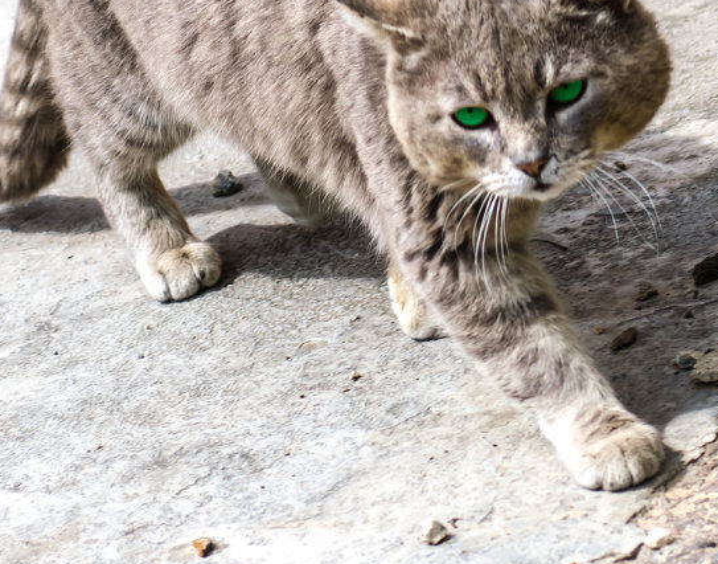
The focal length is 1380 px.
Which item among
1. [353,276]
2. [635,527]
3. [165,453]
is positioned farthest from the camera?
[353,276]

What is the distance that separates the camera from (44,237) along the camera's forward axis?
14.4 ft

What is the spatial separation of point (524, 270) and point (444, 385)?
37 cm

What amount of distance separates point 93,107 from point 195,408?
3.62ft

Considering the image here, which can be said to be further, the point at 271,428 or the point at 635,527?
the point at 271,428

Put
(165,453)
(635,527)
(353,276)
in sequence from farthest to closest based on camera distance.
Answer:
(353,276)
(165,453)
(635,527)

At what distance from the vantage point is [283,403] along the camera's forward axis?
11.0ft

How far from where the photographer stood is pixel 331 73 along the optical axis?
3.26 m

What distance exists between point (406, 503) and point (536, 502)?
0.90 ft

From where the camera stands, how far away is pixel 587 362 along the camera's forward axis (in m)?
3.01

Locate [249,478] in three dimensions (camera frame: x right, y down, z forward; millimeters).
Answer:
(-247, 440, 3120)

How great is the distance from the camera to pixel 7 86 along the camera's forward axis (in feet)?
14.0

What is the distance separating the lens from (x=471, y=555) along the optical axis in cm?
272

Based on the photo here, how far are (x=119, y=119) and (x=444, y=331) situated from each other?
126 cm

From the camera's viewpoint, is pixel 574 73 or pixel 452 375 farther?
pixel 452 375

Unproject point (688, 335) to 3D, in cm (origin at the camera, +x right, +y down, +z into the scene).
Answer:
(75, 12, 321)

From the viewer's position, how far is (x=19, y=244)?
4.34 meters

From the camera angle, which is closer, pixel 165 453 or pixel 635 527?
pixel 635 527

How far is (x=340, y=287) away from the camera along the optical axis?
3838 millimetres

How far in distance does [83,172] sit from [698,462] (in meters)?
2.70

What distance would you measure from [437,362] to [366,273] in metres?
0.57

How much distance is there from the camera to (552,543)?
270cm

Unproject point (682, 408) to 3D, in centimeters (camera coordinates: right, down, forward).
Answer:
(69, 27, 299)
